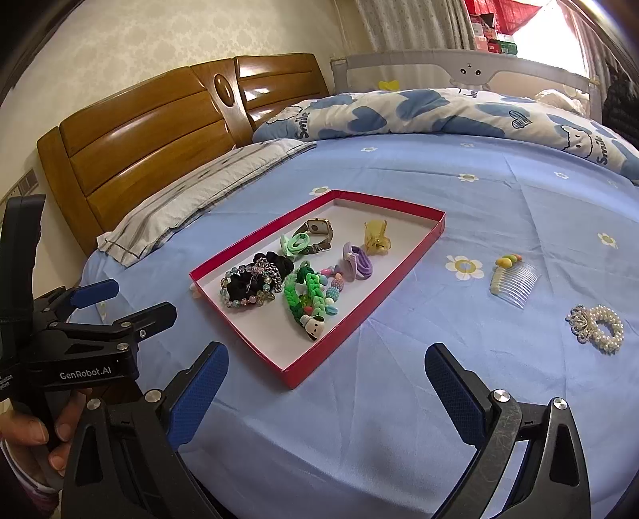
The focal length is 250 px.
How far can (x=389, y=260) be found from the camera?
283mm

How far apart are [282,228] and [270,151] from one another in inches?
20.22

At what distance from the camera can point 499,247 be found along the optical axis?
0.260 meters

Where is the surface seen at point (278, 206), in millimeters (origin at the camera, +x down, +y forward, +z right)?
(-135, 474, -93)

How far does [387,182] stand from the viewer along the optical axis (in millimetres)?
466

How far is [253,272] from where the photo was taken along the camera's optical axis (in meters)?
0.281

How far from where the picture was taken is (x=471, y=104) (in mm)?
622

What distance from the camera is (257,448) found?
13.9 cm

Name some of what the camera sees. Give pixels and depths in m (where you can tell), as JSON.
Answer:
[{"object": "clear hair comb", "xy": [515, 281]}, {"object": "pearl bracelet", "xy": [597, 327]}, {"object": "red-rimmed tray", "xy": [403, 264], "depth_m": 0.238}]

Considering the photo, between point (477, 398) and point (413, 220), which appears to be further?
point (413, 220)

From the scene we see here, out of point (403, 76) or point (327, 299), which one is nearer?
point (327, 299)

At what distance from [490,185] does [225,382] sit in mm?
541

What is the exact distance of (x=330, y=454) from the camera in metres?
0.130

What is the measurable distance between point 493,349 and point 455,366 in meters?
0.120

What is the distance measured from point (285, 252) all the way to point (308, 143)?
0.714m

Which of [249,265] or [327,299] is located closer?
[327,299]

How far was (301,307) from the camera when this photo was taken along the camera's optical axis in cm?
23.2

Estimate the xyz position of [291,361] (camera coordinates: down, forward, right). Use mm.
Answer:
(74, 199, -28)
